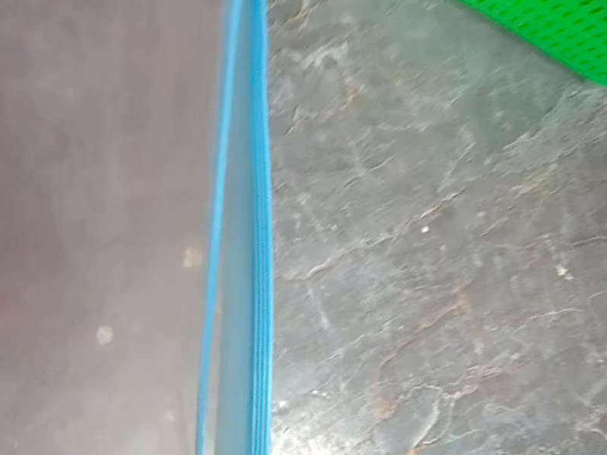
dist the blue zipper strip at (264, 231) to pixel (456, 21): 16.0 cm
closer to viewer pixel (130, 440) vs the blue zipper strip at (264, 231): pixel (130, 440)
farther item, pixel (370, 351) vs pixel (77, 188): pixel (370, 351)
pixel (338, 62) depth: 26.4 cm
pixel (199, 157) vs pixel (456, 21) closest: pixel (199, 157)
